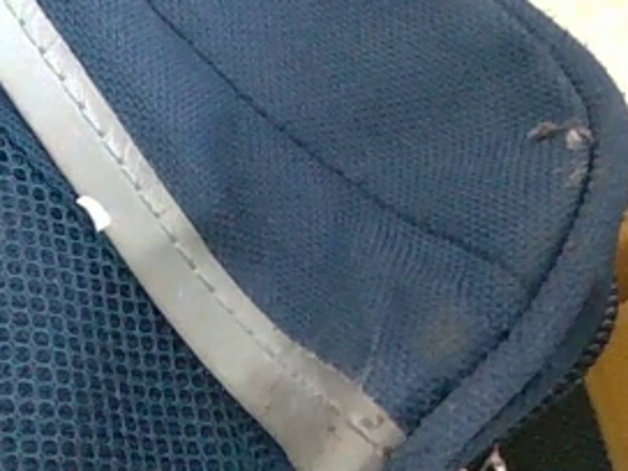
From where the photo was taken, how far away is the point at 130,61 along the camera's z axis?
5.39 inches

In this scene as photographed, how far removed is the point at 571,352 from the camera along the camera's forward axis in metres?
0.09

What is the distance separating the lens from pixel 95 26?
0.14 metres

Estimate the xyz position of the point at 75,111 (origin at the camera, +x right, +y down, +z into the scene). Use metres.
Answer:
(-0.036, -0.018, 0.137)

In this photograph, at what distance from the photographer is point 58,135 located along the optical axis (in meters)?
0.14

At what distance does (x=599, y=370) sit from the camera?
0.10 meters

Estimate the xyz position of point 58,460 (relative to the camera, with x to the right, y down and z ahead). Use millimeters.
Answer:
(-35, 31, 121)

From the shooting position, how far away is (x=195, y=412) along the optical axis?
133 millimetres

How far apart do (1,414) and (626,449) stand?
8.0cm

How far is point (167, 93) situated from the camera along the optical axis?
5.33 inches

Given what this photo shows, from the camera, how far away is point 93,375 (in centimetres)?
12.9

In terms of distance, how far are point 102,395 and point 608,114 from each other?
0.08 m

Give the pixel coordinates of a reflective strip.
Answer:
(241,349)
